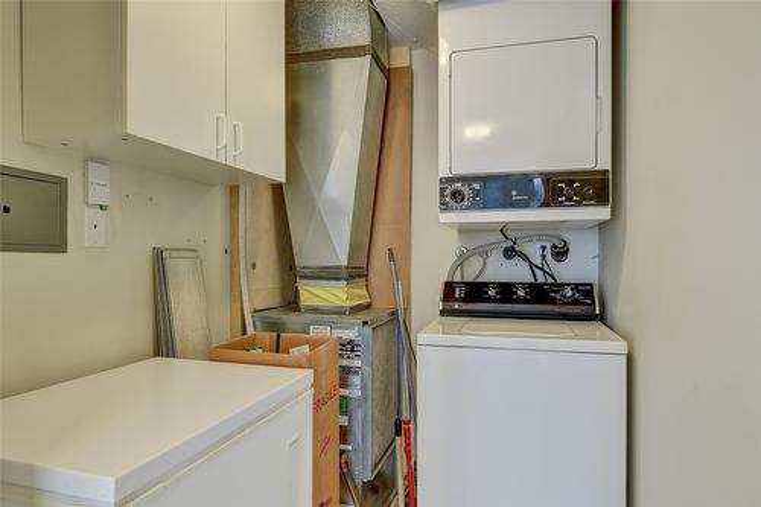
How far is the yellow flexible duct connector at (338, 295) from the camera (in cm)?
211.5
